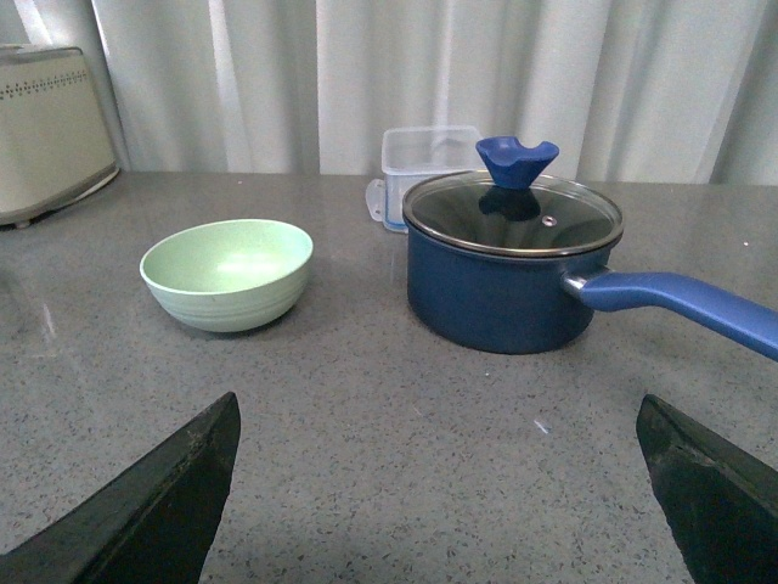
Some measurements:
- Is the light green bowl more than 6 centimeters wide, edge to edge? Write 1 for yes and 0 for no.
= 1
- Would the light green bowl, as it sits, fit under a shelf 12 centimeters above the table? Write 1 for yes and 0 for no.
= 1
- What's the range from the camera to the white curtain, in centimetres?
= 68.1
